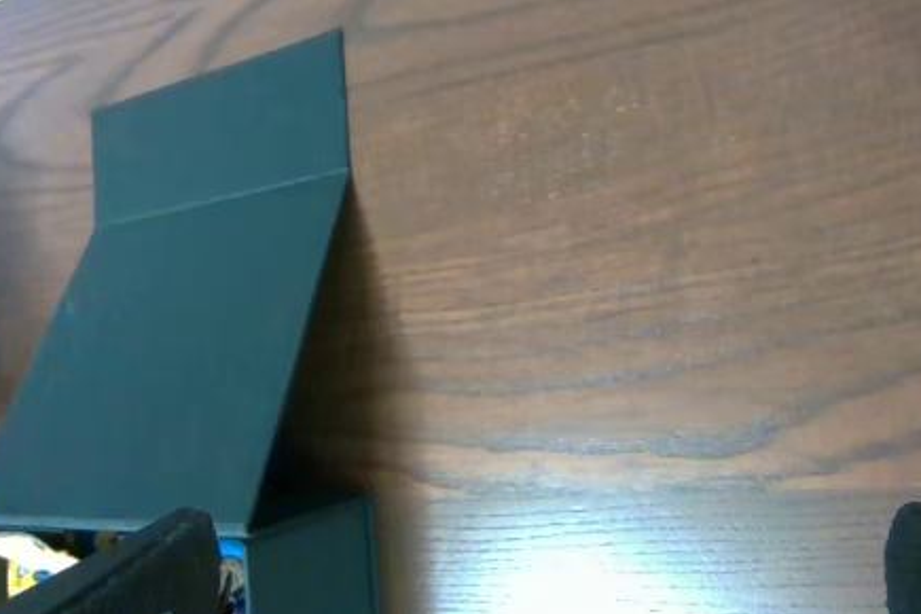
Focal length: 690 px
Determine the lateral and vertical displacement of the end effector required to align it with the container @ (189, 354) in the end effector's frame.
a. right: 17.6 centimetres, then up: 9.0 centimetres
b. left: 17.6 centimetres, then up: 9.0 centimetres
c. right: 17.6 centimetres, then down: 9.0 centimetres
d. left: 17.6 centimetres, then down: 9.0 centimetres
d
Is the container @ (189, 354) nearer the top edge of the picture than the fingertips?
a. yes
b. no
a
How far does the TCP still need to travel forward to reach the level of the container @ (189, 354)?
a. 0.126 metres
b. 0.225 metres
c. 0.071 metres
b
